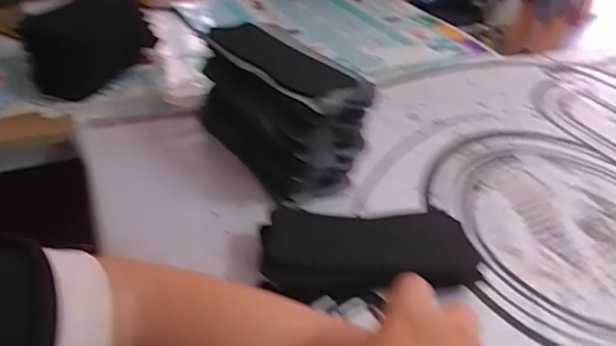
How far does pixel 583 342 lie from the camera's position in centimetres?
43.5

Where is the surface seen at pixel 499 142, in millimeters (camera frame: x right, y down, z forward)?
(273, -43, 674)

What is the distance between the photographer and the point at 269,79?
1.697ft

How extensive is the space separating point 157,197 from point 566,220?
50.1cm

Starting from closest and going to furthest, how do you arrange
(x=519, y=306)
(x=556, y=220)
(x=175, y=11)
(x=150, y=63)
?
(x=519, y=306), (x=556, y=220), (x=150, y=63), (x=175, y=11)

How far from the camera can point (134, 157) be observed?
613 mm

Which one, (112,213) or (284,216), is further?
(112,213)

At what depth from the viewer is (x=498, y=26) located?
2.25 m

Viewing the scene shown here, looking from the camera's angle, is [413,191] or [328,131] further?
[413,191]

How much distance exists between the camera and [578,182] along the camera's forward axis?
632mm

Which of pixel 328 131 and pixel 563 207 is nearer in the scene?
pixel 328 131

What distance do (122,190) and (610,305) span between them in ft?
1.87

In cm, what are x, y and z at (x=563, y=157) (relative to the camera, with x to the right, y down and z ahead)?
(36.6, -2.3, 67.6)

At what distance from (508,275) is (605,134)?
41.3cm

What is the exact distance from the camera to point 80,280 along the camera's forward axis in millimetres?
269

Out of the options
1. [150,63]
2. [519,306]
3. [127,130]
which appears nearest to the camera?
[519,306]

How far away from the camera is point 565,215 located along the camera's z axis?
1.870 feet

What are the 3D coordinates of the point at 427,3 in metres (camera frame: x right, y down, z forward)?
(0.527, -0.746, 2.073)

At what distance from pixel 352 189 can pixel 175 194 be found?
0.725 ft

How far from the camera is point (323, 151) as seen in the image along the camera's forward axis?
0.51 metres

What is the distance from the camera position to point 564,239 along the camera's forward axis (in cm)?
54.1

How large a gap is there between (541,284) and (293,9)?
0.77 meters

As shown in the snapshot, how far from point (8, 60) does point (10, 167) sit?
0.22 m
